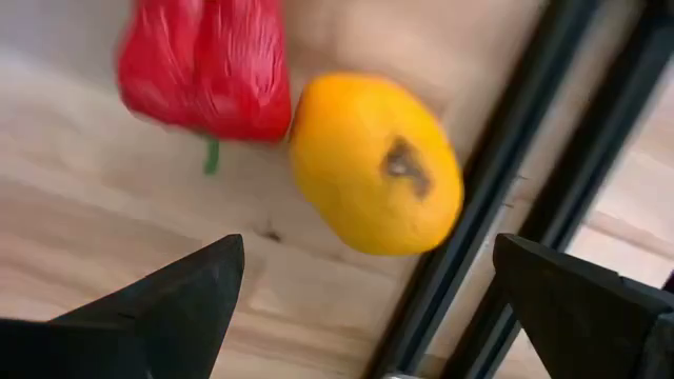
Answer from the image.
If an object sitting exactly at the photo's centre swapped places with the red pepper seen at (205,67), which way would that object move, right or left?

left

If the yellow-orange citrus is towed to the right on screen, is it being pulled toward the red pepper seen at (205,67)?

no

